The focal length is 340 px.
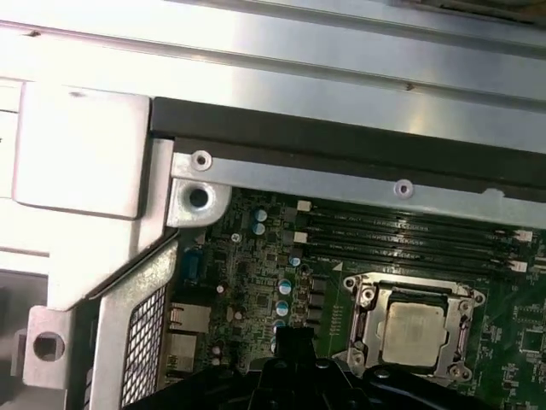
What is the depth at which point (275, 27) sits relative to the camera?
0.248 m

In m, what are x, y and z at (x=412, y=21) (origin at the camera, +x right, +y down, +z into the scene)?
(0.106, -0.140, 0.251)

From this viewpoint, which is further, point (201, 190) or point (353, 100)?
point (353, 100)

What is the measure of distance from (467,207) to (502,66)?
0.782 feet

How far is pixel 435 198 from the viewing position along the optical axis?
84 millimetres

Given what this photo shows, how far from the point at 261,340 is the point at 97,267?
6.77 inches

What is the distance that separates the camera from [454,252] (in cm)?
23.5

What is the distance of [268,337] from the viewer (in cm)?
23.6

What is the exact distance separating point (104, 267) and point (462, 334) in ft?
0.790

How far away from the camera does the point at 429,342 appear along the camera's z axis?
0.759 feet

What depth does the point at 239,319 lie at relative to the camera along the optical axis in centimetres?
23.4

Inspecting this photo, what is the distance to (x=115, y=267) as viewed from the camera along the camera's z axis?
86mm

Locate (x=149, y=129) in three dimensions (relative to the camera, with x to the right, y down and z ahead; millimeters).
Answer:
(-29, -19, 81)

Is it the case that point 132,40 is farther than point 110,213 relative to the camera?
Yes

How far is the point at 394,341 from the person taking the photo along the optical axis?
0.231 metres

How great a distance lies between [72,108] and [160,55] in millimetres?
190

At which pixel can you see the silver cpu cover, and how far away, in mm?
(369, 317), 231 mm

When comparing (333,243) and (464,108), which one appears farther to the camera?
(464,108)
